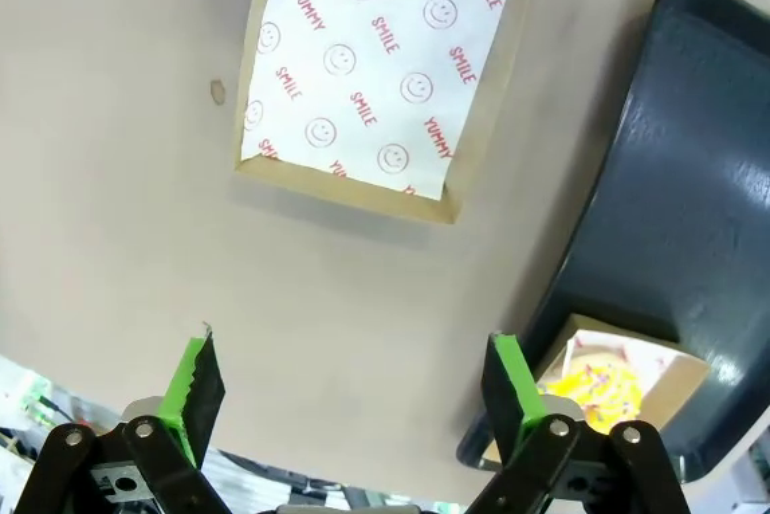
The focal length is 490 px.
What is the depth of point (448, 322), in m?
0.33
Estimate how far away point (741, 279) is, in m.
0.27
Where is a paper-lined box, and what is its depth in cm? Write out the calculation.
Pixel: (384, 28)
Opposite edges: (245, 35), (504, 97)
Apparent span = √((504 − 245)² + (97 − 35)²) = 266 px
Physical span ≈ 13.8 cm
Depth = focal length × physical span / apparent span = 490 × 13.8 / 266 = 25.4 cm
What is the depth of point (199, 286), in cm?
35.3
